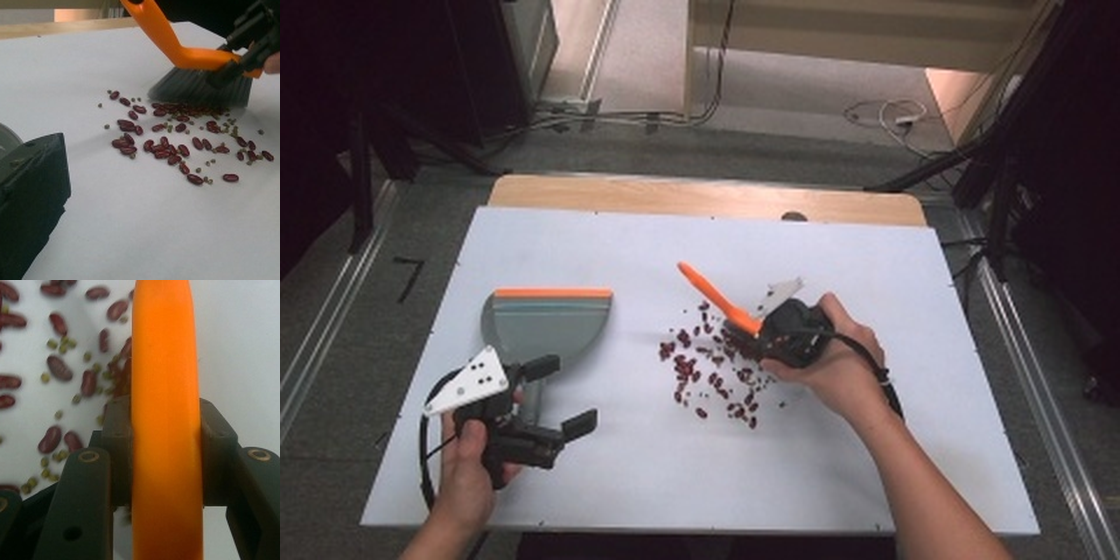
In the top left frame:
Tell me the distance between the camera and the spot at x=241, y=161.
About 0.286 meters.
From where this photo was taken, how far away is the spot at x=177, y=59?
0.292 meters from the camera.
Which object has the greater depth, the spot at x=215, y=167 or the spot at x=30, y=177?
The spot at x=215, y=167 is more distant.
